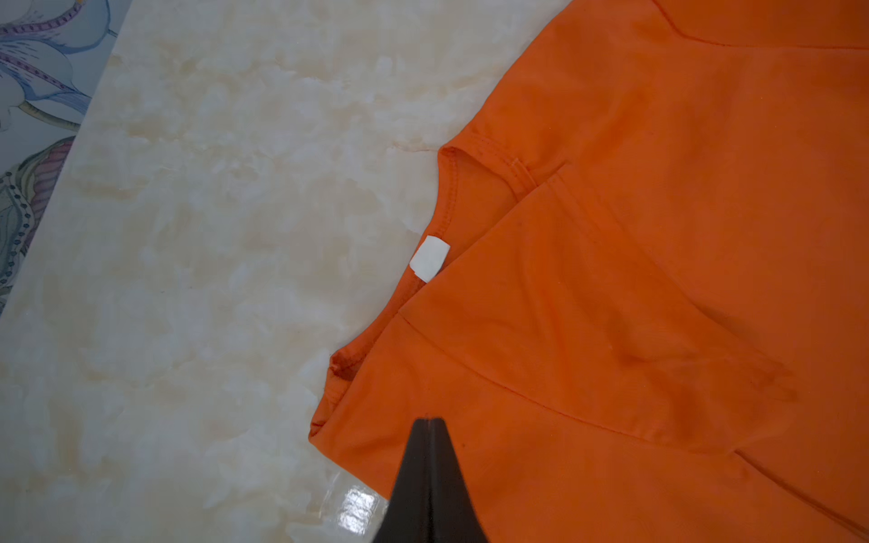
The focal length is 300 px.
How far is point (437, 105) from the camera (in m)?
0.215
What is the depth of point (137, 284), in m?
0.223
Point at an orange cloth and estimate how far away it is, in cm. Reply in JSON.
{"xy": [650, 219], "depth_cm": 18.0}
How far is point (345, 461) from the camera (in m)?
0.177
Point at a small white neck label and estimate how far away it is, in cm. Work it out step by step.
Position in the image: (430, 257)
Opposite edges: (417, 276), (441, 239)
Size in pixels = √((441 - 417)² + (276 - 239)²) = 44 px
True size ≈ 2.6 cm
Depth = focal length × true size / size in pixels = 300 × 2.6 / 44 = 17.7 cm
